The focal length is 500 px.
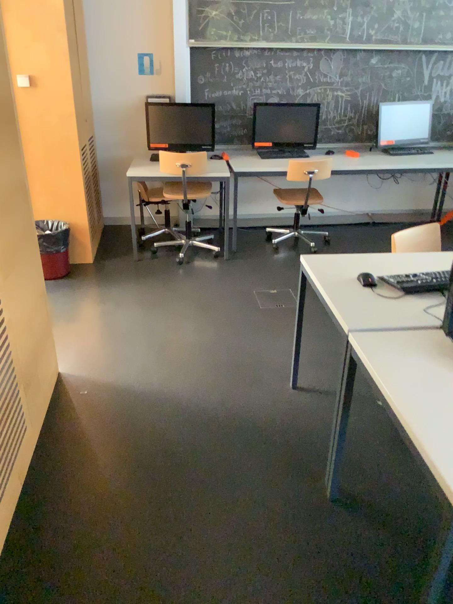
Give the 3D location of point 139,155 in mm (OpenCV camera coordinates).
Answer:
(-849, -1374, 4926)

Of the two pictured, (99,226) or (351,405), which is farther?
(99,226)

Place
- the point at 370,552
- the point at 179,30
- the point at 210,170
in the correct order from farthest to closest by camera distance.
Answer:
the point at 179,30 → the point at 210,170 → the point at 370,552

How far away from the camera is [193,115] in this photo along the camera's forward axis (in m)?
4.27

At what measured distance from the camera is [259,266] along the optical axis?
414cm

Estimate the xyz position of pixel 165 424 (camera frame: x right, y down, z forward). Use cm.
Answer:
(-28, 60, 232)

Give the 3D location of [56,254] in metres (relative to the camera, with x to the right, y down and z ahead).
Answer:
(-1.26, -0.30, 3.74)

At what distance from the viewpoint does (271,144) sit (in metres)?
4.55

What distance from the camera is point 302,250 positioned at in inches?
178

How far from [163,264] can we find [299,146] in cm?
167

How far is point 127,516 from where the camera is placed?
1851 mm

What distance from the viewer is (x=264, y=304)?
3.50 metres

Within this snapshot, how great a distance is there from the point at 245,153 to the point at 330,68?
3.91 ft

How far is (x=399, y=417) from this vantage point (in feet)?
4.22

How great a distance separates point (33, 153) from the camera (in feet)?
12.2

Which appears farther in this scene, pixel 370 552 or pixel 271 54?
pixel 271 54

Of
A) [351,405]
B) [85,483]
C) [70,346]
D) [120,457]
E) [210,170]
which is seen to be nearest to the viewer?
[85,483]

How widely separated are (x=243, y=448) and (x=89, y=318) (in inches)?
59.5

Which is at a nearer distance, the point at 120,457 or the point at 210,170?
the point at 120,457

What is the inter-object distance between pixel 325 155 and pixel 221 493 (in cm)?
332

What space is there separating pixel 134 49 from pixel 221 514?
4.05m

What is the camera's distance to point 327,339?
272 centimetres

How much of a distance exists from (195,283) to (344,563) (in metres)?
2.42
